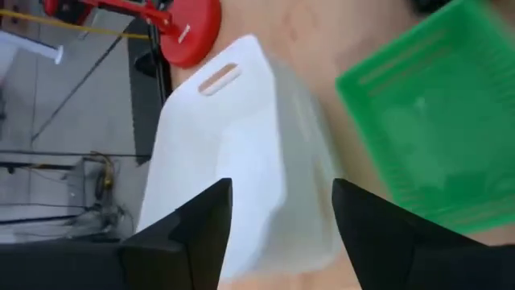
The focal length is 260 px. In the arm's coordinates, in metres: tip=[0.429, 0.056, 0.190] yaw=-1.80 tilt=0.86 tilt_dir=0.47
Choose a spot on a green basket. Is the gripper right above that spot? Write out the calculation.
Green basket: pixel (428, 93)
Going straight down, the gripper lands at: (386, 207)
Gap right in the picture ≈ 0.054 m
Gap up in the picture ≈ 0.105 m
Picture right, in the arm's axes = (cos(yaw), sin(yaw)) = (cos(-1.80), sin(-1.80)) = (-0.227, -0.974)
Picture up, in the arm's axes = (-sin(yaw), cos(yaw)) = (0.974, -0.227)
Move = gap right · picture right + gap up · picture up = 0.054 · (-0.227, -0.974) + 0.105 · (0.974, -0.227) = (0.090, -0.076) m
Target = tip + move = (0.429, 0.056) + (0.090, -0.076) = (0.519, -0.020) m
Length of the move = √(0.090² + (-0.076)²) = 0.118 m
Lined up (within 0.02 m)? 0.118 ≥ 0.02, so no
